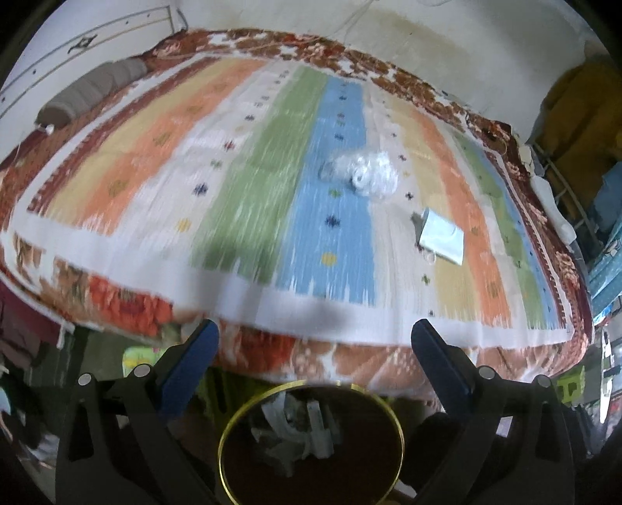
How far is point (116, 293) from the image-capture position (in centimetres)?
20.0

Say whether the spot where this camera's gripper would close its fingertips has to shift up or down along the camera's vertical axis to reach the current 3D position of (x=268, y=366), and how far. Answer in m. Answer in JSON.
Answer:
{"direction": "down", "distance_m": 0.083}

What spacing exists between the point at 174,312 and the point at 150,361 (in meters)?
0.352

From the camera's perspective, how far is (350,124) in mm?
491

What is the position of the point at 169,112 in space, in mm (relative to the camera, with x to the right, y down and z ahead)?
(-310, -308, 372)

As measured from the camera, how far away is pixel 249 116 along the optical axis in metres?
0.418

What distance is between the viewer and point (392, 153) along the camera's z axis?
46.9 cm

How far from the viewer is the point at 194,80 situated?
474 millimetres

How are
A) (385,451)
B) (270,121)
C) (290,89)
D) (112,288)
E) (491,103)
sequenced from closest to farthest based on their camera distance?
1. (112,288)
2. (385,451)
3. (270,121)
4. (290,89)
5. (491,103)

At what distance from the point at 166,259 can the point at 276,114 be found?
38.5cm

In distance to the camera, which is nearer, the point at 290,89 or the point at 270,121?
the point at 270,121

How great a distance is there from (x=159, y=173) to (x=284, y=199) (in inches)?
7.81

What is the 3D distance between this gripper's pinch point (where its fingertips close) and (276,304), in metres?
0.123

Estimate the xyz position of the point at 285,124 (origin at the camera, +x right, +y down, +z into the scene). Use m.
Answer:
(-0.059, -0.267, 0.428)

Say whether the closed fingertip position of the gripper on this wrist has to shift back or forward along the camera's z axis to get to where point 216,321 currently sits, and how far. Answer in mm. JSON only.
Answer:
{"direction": "forward", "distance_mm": 90}

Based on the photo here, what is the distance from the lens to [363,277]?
0.946ft

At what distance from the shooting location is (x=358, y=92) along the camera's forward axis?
0.629 meters

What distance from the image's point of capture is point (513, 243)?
469mm

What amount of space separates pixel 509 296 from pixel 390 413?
338mm

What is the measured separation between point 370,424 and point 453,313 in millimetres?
219

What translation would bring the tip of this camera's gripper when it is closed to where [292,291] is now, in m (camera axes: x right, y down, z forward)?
(-0.024, 0.003, 0.128)

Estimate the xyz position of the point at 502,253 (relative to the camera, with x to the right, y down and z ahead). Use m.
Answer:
(0.436, -0.008, 0.429)

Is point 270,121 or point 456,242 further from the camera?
point 270,121

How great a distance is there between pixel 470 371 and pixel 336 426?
16.82 inches

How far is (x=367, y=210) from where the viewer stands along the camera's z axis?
1.166 feet

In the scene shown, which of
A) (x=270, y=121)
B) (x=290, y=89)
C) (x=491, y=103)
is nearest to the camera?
(x=270, y=121)

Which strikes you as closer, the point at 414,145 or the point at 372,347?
the point at 372,347
